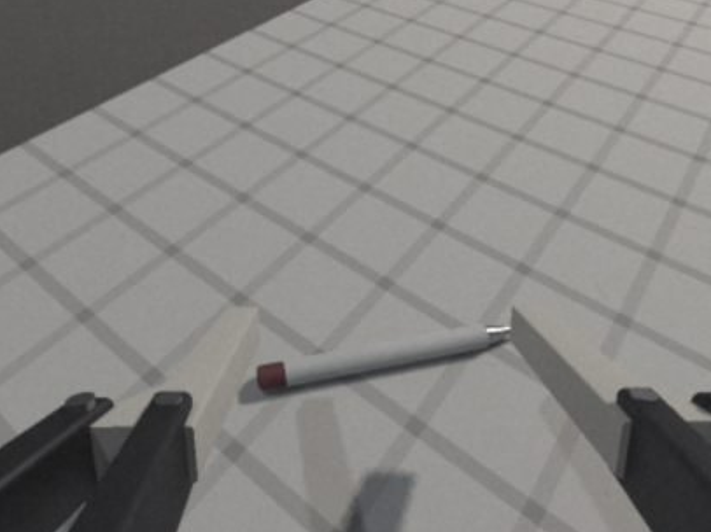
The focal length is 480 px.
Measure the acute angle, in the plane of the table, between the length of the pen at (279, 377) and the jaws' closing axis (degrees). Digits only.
11

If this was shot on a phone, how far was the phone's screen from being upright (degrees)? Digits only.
51

